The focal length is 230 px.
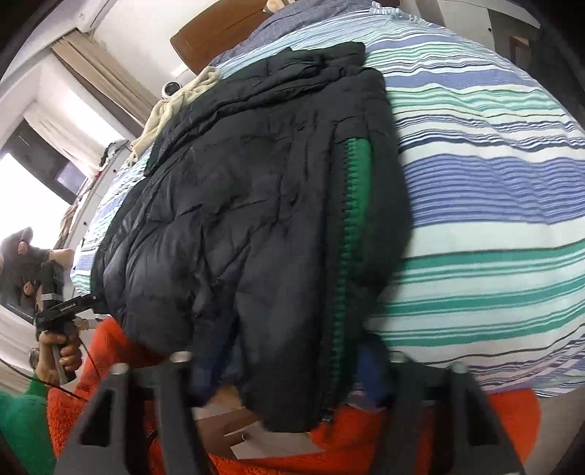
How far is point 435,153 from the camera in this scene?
11.5 centimetres

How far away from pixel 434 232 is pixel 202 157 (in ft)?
0.709

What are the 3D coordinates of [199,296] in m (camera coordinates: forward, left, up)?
(0.130, 0.055, -0.028)

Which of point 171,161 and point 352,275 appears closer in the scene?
point 352,275

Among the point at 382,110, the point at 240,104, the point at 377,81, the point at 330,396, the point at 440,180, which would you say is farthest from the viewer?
the point at 240,104

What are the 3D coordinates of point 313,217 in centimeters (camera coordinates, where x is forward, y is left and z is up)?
(9.9, -1.1, 1.5)

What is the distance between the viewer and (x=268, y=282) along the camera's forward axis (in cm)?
10.2

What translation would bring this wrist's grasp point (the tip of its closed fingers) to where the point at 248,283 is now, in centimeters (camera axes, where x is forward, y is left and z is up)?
(-1.9, 2.1, 2.0)

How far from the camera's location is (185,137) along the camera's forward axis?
0.310m

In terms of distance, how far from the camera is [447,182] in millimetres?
105

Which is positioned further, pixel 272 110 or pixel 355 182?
pixel 272 110

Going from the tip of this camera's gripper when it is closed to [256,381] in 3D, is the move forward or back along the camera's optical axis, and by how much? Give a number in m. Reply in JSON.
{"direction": "back", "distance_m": 0.039}

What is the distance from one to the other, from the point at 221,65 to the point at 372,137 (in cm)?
160.1

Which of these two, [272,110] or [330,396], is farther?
[272,110]

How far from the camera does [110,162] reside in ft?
4.845

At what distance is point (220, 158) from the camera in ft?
0.619

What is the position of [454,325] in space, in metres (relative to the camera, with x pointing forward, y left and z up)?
(0.078, -0.076, -0.034)

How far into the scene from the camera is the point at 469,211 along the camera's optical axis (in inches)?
3.64

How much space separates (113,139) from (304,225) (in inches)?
102.58

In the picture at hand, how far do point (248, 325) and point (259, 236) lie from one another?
48 mm

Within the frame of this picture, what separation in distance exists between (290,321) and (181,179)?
0.185 meters

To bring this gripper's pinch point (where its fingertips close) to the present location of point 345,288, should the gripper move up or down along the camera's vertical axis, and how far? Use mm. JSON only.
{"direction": "up", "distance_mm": 22}

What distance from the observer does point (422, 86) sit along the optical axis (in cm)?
16.1

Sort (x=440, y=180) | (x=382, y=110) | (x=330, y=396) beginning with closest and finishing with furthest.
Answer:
1. (x=330, y=396)
2. (x=440, y=180)
3. (x=382, y=110)

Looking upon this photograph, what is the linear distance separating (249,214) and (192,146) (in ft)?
0.641

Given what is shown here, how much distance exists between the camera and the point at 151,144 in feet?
2.138

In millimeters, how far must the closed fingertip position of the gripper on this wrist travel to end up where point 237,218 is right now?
68
